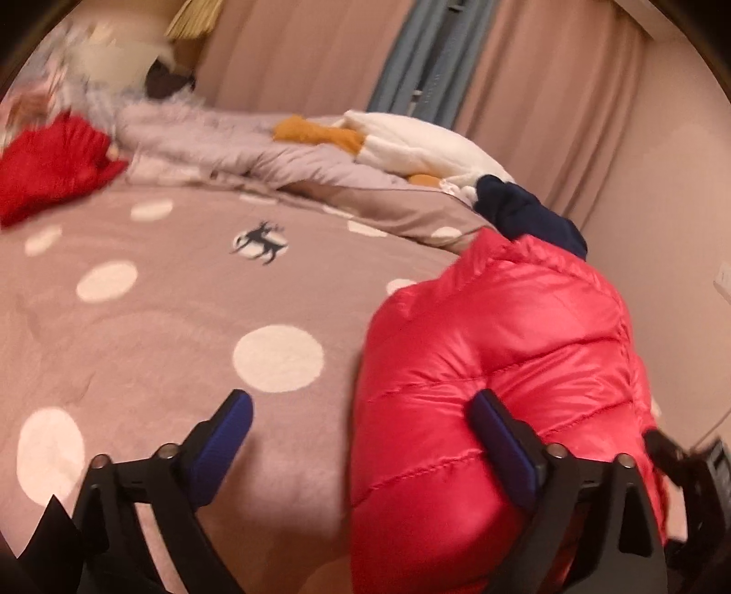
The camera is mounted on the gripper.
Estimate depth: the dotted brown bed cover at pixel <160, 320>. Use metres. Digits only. 0.184
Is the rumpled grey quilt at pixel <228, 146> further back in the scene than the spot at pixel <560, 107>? Nope
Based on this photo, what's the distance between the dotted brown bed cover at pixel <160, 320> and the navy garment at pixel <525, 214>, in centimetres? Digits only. 59.2
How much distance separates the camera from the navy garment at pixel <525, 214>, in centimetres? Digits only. 46.7
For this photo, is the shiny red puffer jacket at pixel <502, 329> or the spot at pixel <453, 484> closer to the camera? spot at pixel <453, 484>
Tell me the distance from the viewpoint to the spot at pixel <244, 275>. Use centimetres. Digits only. 26.1
